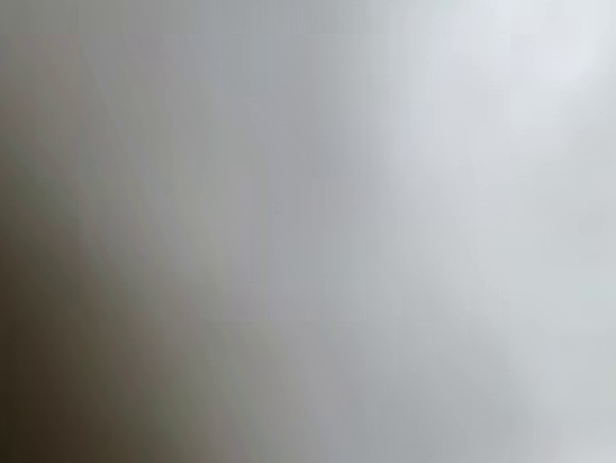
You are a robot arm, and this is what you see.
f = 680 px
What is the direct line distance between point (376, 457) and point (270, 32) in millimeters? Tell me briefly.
Somewhere around 66 mm.
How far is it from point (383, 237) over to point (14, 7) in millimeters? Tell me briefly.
Somewhere around 65 mm.
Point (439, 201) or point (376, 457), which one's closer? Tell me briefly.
Point (376, 457) is nearer.
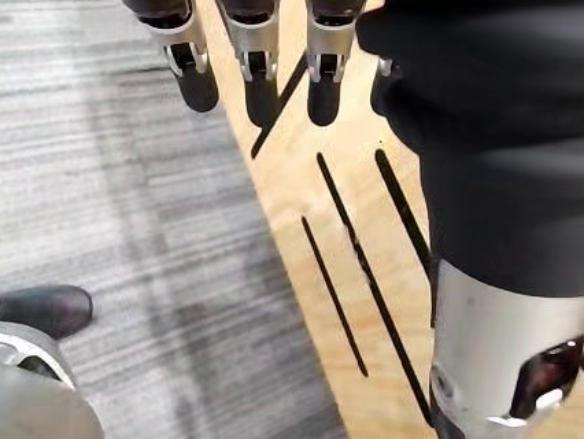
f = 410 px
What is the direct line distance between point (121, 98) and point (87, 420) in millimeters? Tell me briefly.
Somewhere around 528 mm.
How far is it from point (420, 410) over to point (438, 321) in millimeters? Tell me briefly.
Somewhere around 282 mm.
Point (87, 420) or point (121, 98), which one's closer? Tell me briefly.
Point (87, 420) is nearer.
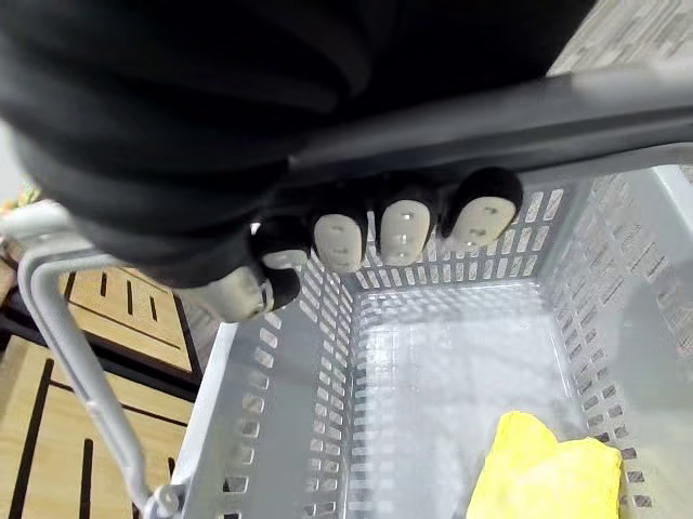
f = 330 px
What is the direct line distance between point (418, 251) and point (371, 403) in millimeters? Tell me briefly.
Somewhere around 281 mm.
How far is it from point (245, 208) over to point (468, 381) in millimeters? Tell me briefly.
Somewhere around 315 mm.
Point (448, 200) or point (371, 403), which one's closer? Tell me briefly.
Point (448, 200) is nearer.
